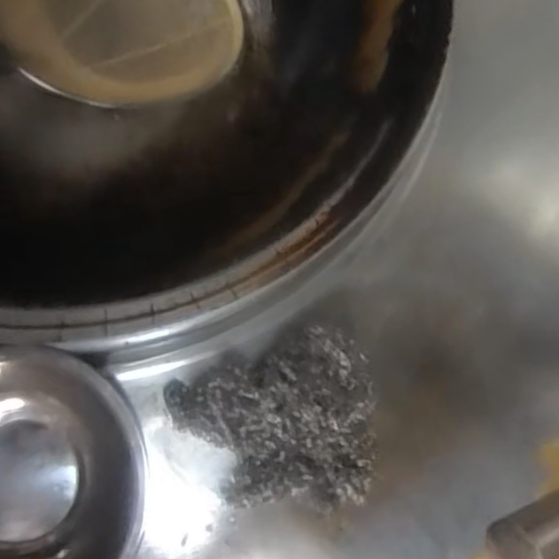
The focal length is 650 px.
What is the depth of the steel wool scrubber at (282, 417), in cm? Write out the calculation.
Edge pixels: (165, 406), (375, 406)
Physical span ≈ 16.3 cm
Span in the image = 375 - 165 = 210 px
Depth = focal length × physical span / span in the image = 650 × 16.3 / 210 = 50.5 cm
